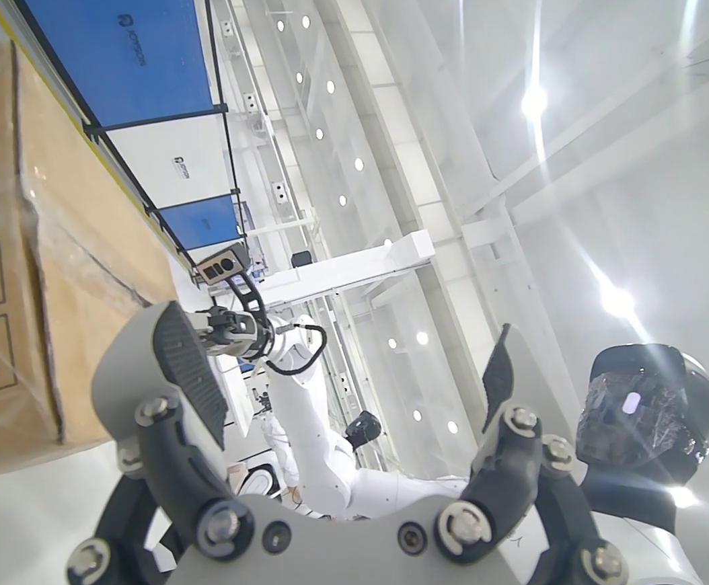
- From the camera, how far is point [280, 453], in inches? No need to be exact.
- 71 in.
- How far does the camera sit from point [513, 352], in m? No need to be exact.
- Estimated at 0.11 m.
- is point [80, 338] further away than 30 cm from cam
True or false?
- false
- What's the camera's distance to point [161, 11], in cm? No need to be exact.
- Around 194 cm.
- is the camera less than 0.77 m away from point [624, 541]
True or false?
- true
